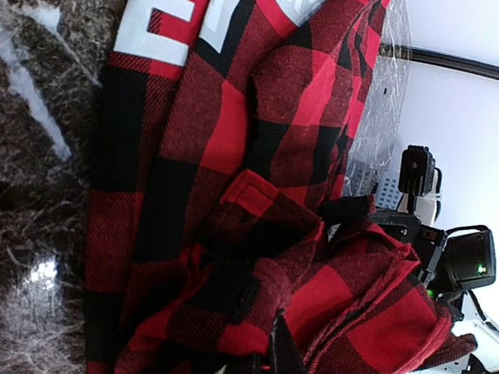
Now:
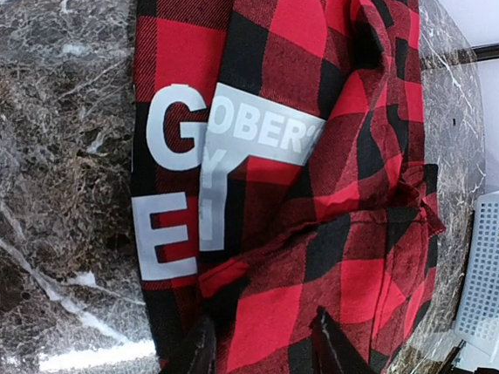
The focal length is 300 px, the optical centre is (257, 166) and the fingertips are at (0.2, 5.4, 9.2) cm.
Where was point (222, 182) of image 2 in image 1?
out of view
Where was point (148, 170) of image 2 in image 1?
out of view
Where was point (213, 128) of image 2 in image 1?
out of view
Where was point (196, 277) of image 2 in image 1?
[181, 72]
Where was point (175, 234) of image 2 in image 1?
[179, 8]
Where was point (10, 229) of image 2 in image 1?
out of view
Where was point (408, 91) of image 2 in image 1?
[370, 36]
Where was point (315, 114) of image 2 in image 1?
out of view
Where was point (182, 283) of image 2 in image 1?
[162, 72]
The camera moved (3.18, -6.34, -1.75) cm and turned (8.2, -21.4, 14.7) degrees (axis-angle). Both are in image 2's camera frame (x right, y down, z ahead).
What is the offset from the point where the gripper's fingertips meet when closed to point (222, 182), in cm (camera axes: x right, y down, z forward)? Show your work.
Match in image 1: out of view, so can't triangulate
Depth by eye: about 12.8 cm
Right of the camera = (x - centre x) * depth / focal length = (222 - 257) * 12.8 / 300 = -1.5 cm
Down from the camera = (y - centre y) * depth / focal length = (182 - 166) * 12.8 / 300 = 0.7 cm
From the fingertips = (right, down, depth) - fingertips = (-1.5, 0.7, 12.8) - (0.2, 5.4, 9.2) = (-1.7, -4.7, 3.6) cm
If I closed now, would that point be between the fingertips? no
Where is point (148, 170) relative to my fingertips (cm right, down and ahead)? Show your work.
Match in image 1: out of view, so can't triangulate
Depth by eye: about 11.2 cm
Right of the camera: about -4.3 cm
Down from the camera: about 0.1 cm
From the fingertips = (right, down, depth) - fingertips = (-4.3, 0.1, 11.2) - (0.2, 5.4, 9.2) = (-4.5, -5.3, 2.0) cm
If I closed now, would that point be between the fingertips? no
